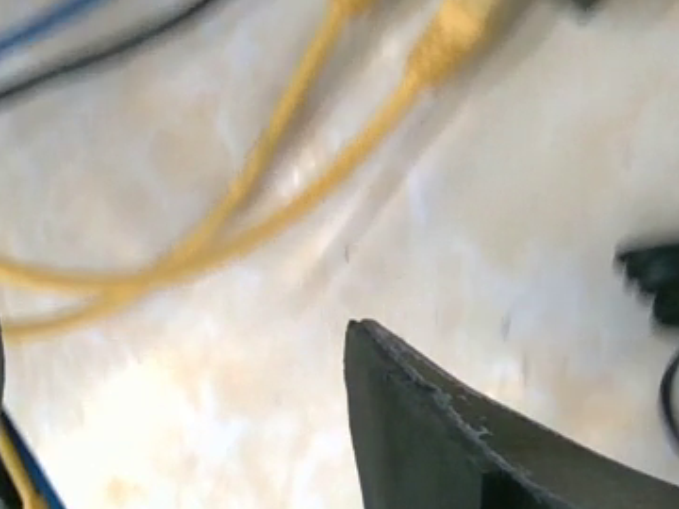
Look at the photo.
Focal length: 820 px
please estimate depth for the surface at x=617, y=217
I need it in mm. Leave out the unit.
207

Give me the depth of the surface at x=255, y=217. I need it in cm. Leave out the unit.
25.7

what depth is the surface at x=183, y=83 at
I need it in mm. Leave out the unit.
266

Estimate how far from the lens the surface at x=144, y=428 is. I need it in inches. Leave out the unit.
11.2

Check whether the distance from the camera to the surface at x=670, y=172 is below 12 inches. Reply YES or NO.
YES

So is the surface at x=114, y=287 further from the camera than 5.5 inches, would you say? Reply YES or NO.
YES

